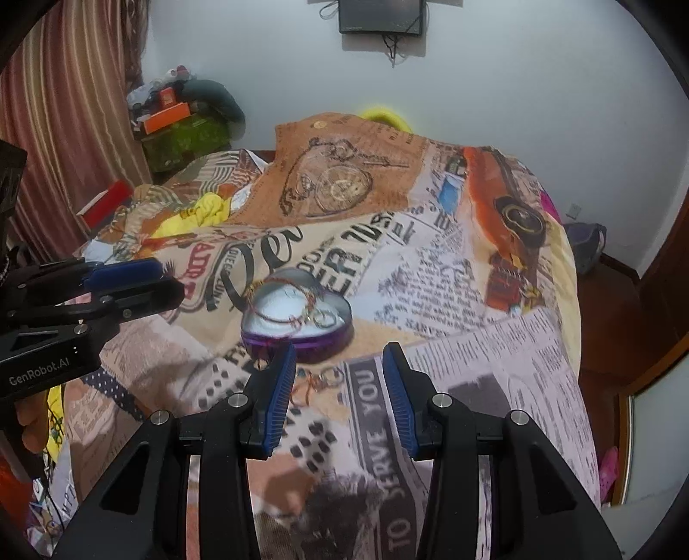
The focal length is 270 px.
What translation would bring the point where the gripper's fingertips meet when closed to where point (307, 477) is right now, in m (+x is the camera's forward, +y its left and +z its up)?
(0.020, 0.021, -0.099)

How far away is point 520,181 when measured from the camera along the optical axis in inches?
20.45

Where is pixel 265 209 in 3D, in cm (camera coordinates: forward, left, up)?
(58.3, 16.1, 17.3)

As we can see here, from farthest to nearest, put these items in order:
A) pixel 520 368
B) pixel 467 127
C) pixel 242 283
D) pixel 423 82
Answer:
pixel 467 127
pixel 423 82
pixel 242 283
pixel 520 368

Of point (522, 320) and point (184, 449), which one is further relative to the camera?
point (522, 320)

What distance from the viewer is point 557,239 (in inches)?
17.63

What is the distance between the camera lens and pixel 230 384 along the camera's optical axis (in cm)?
20.6

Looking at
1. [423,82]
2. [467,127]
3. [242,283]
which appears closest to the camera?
[242,283]

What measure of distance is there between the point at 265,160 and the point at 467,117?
3.260ft

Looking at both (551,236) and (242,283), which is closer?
(242,283)

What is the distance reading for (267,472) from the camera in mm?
148

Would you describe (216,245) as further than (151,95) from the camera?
No

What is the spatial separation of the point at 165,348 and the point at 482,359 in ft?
1.050

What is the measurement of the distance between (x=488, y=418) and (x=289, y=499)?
0.474 feet

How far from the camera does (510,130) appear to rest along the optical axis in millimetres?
948

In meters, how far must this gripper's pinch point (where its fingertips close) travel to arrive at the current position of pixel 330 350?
0.107

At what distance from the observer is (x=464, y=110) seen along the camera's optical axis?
0.985 meters

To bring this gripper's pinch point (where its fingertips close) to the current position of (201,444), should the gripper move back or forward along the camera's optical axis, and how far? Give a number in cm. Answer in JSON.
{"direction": "back", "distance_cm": 6.7}

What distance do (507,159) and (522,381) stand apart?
640mm

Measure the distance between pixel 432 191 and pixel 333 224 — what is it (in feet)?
0.818

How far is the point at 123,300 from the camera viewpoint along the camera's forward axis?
0.331 feet

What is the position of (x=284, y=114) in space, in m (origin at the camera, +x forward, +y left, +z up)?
(1.323, 0.303, 1.006)

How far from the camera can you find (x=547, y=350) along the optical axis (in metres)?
0.218

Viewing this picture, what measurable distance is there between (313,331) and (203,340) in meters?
0.122

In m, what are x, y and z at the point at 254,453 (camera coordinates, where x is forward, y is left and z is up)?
(0.064, 0.024, -0.050)

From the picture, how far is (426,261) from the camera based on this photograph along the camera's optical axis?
316mm

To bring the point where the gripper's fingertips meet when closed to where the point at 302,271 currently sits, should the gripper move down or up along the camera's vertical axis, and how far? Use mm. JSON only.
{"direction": "up", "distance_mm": 51}
